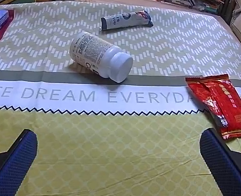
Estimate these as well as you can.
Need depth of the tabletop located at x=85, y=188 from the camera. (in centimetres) In camera coordinates, the tabletop located at x=85, y=188 has a depth of 16.9 centimetres.
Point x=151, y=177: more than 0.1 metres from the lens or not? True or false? True
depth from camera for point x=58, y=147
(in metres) The z-distance from the camera to point x=58, y=147 is 0.195 metres.
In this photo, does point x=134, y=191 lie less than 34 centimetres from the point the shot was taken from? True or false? True
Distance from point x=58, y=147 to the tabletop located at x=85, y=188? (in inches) A straight line from the tabletop located at x=85, y=188 to point x=58, y=147 would be 2.1 inches long.
